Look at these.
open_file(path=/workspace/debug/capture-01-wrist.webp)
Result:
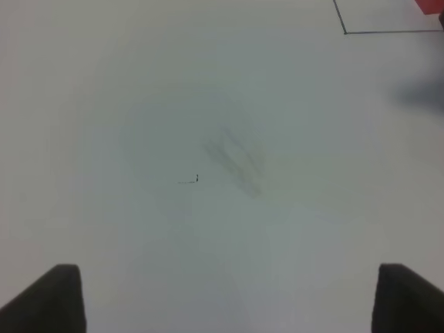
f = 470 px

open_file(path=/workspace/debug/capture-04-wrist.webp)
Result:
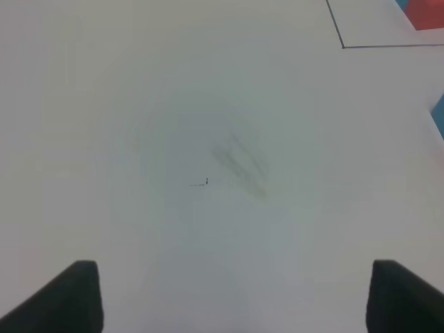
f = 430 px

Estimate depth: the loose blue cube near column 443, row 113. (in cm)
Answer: 42.9 centimetres
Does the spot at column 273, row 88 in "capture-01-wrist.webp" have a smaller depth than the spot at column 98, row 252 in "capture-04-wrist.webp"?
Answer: No
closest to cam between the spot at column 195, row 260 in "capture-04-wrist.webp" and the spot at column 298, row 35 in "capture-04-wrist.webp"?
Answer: The spot at column 195, row 260 in "capture-04-wrist.webp"
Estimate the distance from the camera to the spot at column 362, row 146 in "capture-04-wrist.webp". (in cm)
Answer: 42.8 centimetres
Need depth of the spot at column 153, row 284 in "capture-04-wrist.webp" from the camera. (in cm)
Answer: 34.5 centimetres
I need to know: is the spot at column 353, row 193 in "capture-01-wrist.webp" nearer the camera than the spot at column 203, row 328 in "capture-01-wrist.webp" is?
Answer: No
